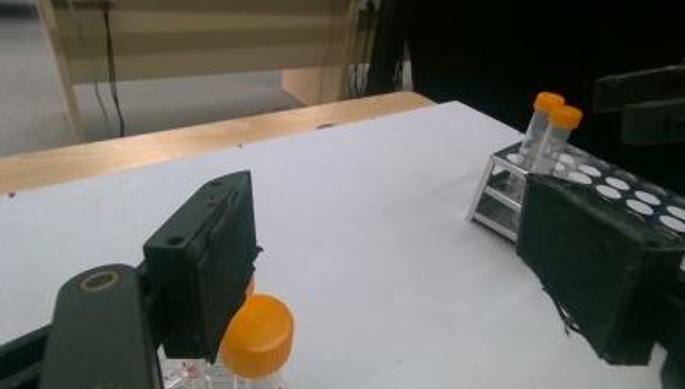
### distance from camera to point (542, 186) (m)? No need to be exact. Format: JSON
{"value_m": 0.09}

### Please tell me the depth of point (0, 45) as seen from the camera. Answer in m. No need to be exact. Format: JSON
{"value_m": 2.47}

### Which lies at a shorter distance from the camera: point (587, 214) or point (454, 16)? Format: JSON
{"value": "point (587, 214)"}

